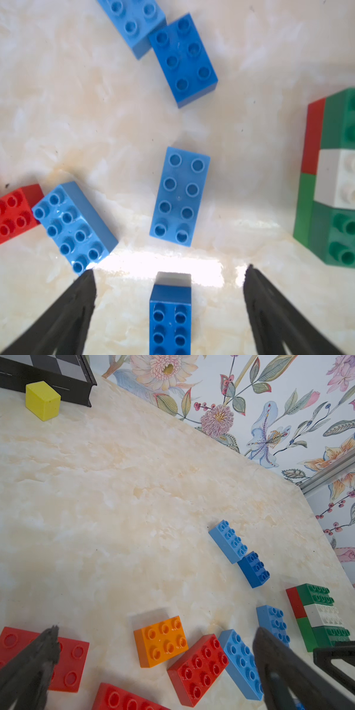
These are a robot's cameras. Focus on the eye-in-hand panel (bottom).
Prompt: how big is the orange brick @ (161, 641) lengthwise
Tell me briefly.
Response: Around 49 millimetres long.

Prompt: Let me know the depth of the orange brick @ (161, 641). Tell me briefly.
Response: About 193 millimetres from the camera.

